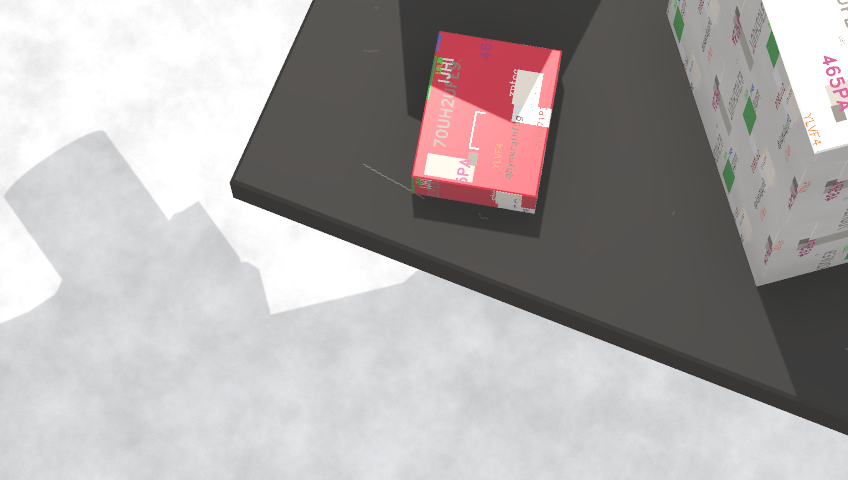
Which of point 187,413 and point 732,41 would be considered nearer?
point 732,41

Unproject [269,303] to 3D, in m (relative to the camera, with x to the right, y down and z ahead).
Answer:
(-0.141, 0.058, 2.215)

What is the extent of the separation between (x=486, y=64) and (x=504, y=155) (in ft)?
0.168

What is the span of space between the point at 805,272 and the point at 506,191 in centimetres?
16.1

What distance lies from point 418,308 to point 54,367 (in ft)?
1.094

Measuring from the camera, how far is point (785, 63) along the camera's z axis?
107.6 cm

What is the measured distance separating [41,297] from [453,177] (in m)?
1.040

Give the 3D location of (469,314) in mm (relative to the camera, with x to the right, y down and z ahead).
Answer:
(41, 68, 2211)

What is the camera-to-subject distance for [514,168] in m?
1.248

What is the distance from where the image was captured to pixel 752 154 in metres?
1.185

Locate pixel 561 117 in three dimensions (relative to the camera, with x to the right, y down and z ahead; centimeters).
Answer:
(7.3, -6.5, 128.6)

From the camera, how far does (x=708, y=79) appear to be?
124.1 centimetres

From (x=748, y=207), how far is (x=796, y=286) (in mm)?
59

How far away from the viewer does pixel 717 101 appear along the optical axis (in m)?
1.233

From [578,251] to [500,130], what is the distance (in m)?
0.075

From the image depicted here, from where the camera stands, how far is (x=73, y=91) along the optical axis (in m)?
2.279

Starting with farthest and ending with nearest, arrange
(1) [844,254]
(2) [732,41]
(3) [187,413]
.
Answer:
(3) [187,413], (1) [844,254], (2) [732,41]

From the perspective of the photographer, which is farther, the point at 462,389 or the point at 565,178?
the point at 462,389

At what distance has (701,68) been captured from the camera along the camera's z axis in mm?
1251

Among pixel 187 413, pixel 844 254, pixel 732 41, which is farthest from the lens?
pixel 187 413

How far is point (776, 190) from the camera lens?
1154 millimetres

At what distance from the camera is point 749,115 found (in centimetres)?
117.0
